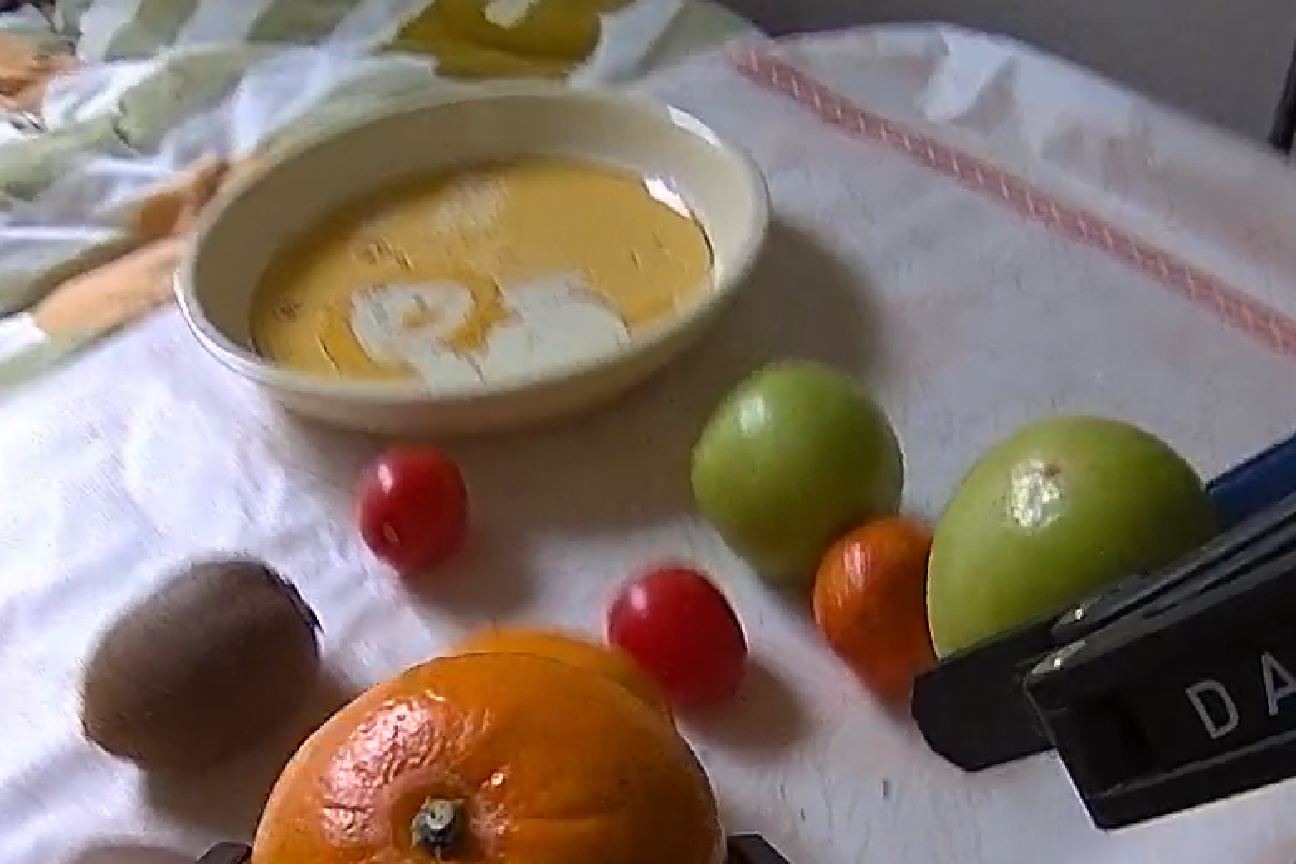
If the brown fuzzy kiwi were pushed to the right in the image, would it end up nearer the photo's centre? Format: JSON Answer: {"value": "yes"}
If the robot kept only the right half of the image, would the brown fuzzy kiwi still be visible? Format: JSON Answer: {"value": "no"}
